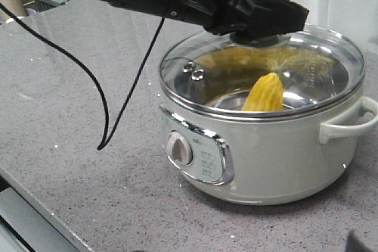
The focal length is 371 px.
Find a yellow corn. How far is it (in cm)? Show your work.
Pixel: (264, 92)
Opposite edges: (249, 91), (283, 91)
Apparent size = 283 − 249 = 34 px
Actual size ≈ 4.3 cm
Depth = focal length × actual size / apparent size = 371 × 4.3 / 34 = 46.9 cm
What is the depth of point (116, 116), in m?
0.624
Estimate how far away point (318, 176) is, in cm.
41.1
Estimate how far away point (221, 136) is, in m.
0.369
